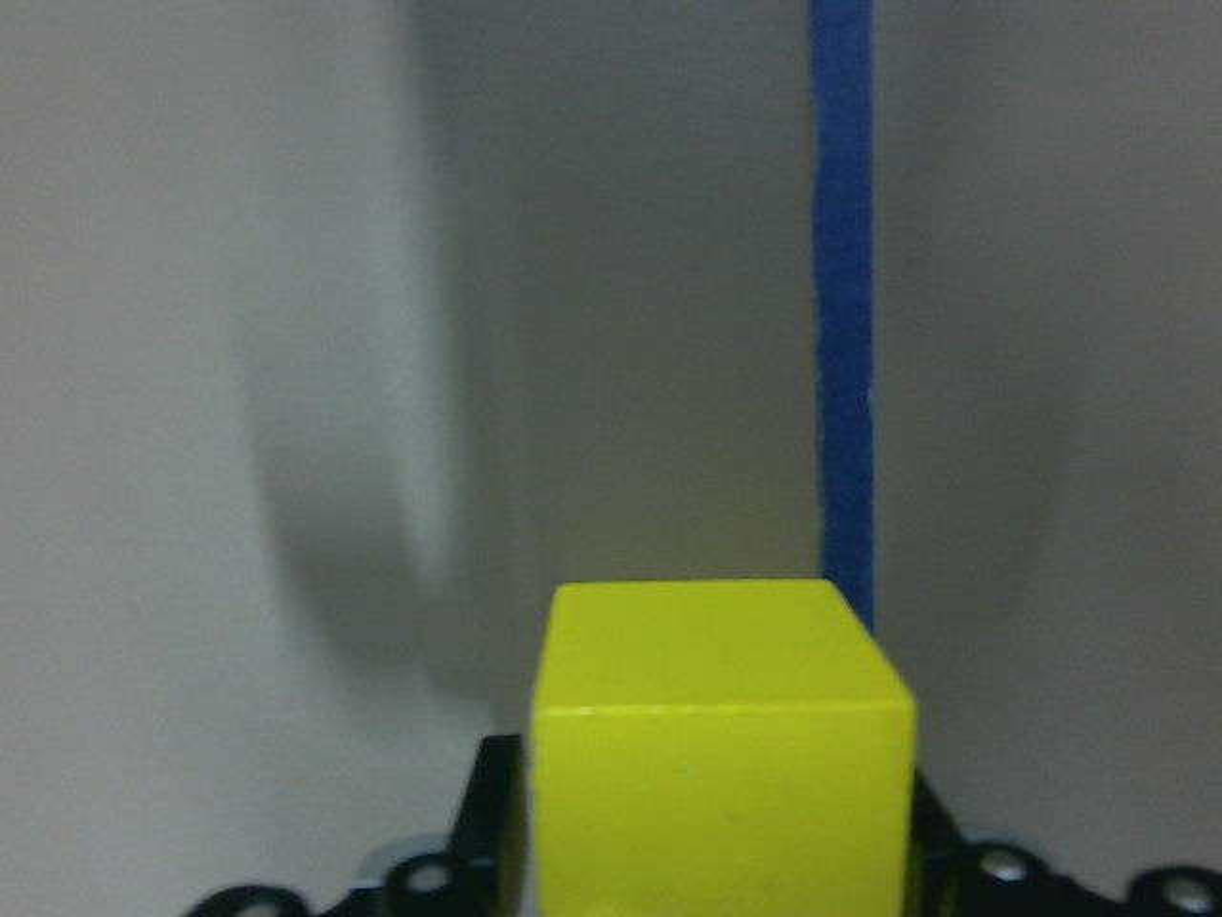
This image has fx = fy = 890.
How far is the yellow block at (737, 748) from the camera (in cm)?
11.9
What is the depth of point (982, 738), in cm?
16.8
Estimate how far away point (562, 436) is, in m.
0.16
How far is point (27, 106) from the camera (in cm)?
14.6
